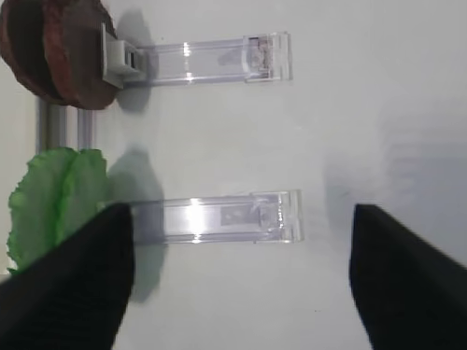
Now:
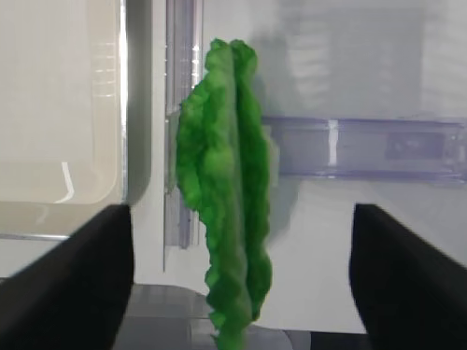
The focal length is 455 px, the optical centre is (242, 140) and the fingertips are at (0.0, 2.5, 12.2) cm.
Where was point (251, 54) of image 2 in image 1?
[99, 157]
